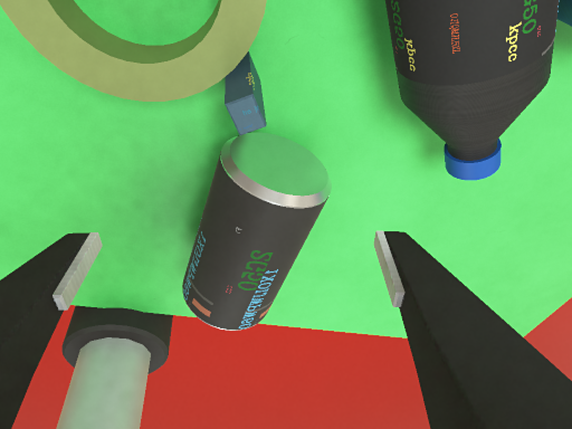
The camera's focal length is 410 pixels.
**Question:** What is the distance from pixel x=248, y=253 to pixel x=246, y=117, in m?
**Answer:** 0.078

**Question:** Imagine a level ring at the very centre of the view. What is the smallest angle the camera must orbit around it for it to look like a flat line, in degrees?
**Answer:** 48

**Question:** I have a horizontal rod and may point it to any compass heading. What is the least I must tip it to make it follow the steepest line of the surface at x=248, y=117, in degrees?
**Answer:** 0

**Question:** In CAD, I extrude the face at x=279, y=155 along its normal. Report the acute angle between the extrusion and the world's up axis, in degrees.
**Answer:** 90

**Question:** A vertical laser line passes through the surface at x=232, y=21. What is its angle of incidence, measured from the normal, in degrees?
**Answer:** 0

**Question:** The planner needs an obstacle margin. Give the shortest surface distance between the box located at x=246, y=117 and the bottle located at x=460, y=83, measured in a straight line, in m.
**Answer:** 0.068

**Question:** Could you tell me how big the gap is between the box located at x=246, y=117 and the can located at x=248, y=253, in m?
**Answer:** 0.020

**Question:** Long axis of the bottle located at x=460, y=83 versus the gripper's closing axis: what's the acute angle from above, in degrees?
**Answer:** 71

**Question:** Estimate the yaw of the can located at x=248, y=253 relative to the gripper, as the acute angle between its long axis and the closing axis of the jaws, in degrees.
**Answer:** 71

